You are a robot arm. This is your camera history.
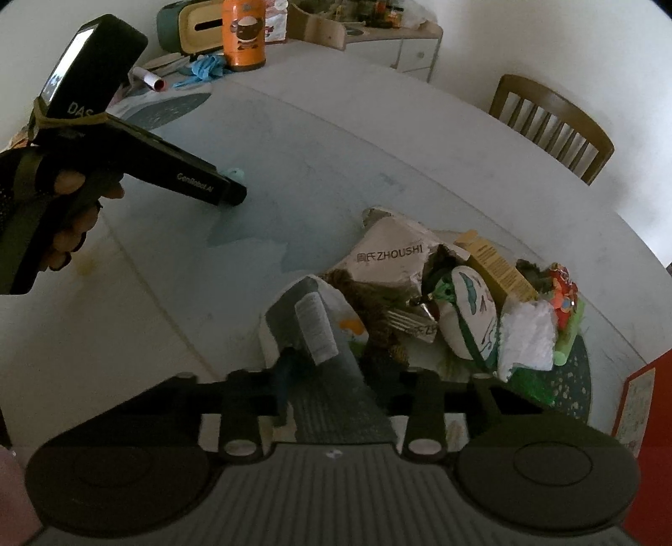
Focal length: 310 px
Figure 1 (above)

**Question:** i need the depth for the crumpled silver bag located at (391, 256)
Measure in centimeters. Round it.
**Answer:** 21 centimeters

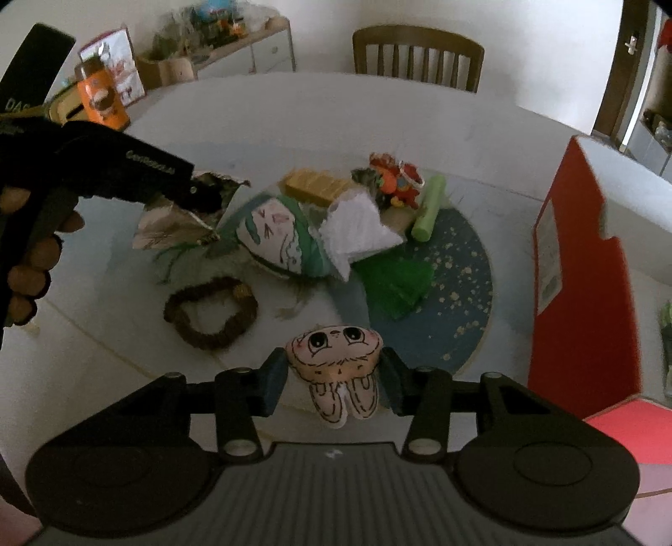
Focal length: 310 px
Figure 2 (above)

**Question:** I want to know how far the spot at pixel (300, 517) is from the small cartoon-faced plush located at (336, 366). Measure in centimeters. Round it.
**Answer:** 8 centimeters

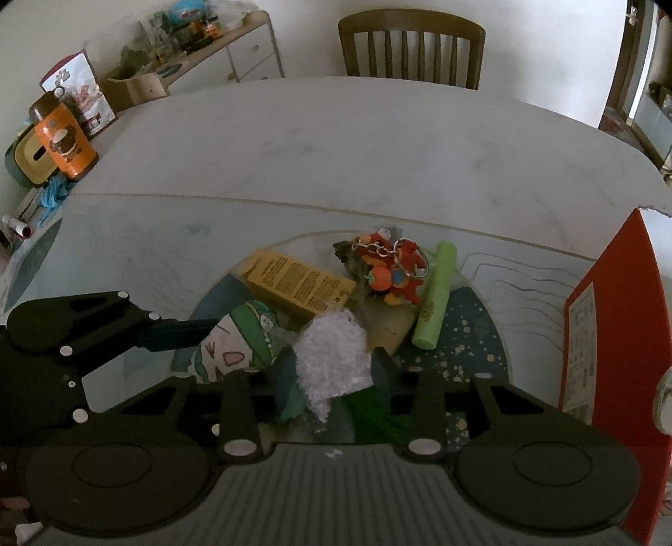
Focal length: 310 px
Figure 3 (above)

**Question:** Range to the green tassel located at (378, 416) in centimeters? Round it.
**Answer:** 17 centimeters

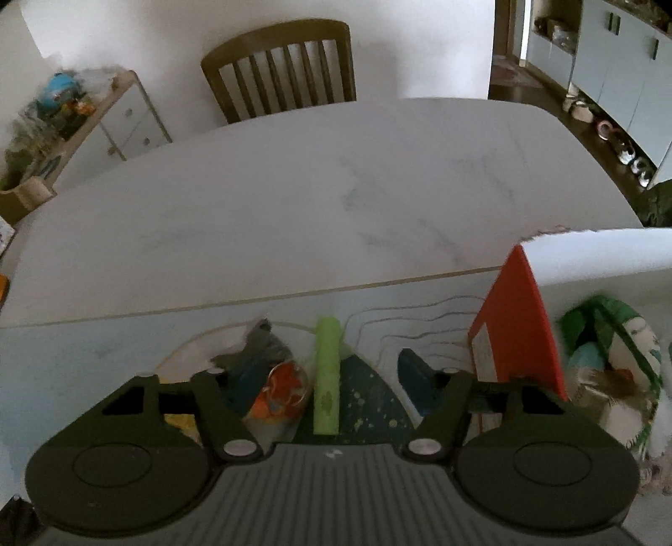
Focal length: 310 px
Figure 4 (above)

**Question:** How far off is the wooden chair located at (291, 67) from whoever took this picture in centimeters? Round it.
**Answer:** 81 centimeters

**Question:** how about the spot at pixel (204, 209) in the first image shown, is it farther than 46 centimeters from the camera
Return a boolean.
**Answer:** false

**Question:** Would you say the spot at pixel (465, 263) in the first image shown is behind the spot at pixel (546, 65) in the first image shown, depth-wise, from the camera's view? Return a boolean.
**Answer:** false

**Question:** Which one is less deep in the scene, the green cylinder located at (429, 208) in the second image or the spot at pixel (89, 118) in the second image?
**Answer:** the green cylinder located at (429, 208) in the second image

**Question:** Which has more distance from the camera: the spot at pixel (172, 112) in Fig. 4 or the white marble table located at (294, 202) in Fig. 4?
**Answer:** the spot at pixel (172, 112) in Fig. 4

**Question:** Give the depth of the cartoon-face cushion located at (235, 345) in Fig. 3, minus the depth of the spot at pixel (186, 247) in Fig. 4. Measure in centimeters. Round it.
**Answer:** -13 centimeters

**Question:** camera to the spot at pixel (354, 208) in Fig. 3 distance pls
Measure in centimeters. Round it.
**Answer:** 27 centimeters

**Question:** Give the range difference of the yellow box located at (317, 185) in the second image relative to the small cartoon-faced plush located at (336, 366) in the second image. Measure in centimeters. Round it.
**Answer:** 14 centimeters

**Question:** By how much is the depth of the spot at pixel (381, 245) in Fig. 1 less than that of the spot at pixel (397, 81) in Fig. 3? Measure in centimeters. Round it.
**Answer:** 18 centimeters

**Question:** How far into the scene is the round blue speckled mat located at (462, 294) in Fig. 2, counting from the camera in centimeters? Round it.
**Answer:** 22 centimeters

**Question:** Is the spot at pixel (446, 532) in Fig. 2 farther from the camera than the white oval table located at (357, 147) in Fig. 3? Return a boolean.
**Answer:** false

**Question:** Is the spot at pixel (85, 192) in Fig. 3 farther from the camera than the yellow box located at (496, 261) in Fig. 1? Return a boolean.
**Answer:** true

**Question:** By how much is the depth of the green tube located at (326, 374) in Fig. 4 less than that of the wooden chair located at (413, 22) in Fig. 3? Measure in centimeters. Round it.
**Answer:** 49 centimeters

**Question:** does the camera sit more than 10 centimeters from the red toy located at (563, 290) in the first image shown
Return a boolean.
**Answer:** true

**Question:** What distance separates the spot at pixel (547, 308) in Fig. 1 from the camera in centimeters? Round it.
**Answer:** 19 centimeters

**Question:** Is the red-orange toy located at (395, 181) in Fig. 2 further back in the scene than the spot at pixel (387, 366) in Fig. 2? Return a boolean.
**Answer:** true

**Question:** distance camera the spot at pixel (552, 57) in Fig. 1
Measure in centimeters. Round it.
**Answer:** 67 centimeters

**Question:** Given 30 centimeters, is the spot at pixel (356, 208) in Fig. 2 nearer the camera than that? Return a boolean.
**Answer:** true

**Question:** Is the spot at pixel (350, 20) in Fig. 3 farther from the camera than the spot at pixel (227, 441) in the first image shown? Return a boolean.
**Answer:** true

